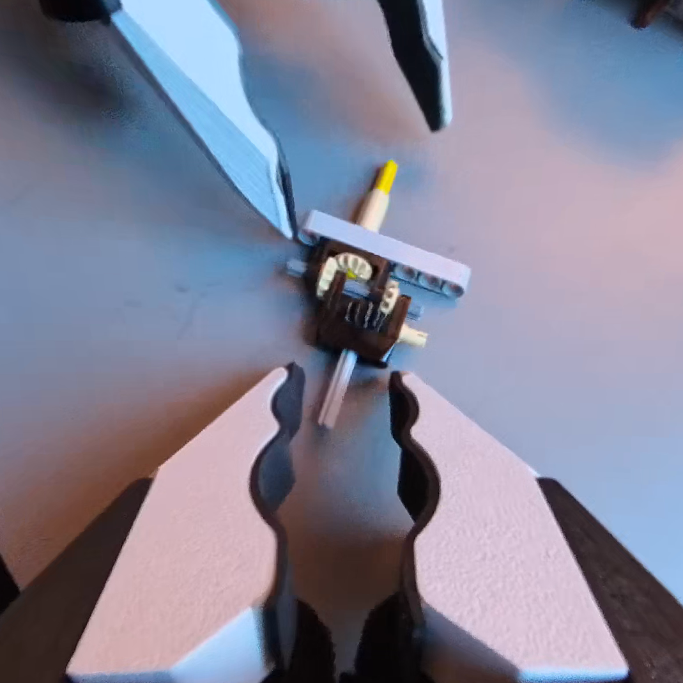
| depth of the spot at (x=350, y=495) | 5.6 inches |
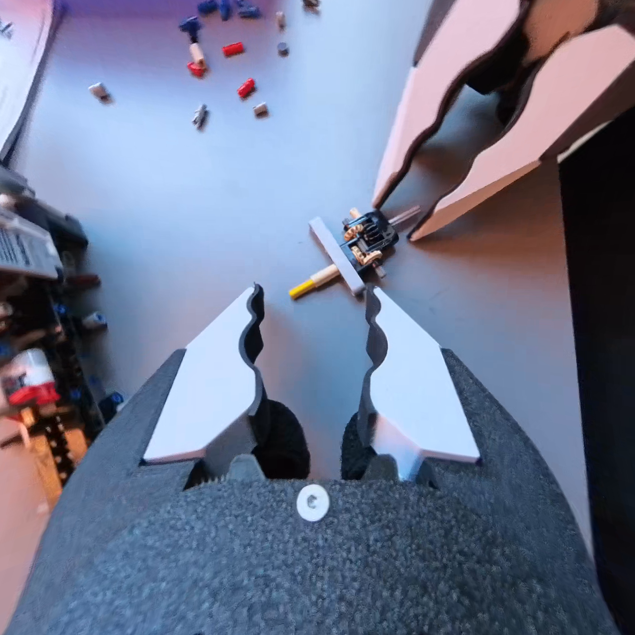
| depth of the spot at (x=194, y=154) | 7.2 inches |
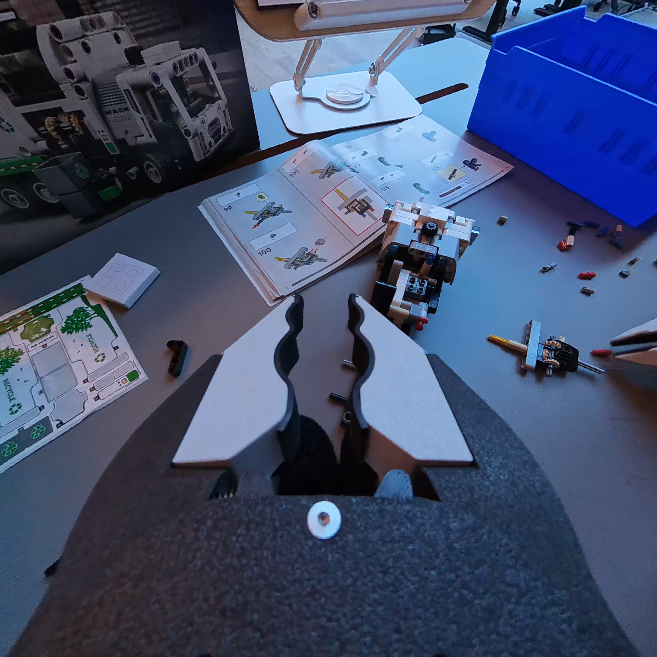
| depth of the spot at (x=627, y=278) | 11.7 inches |
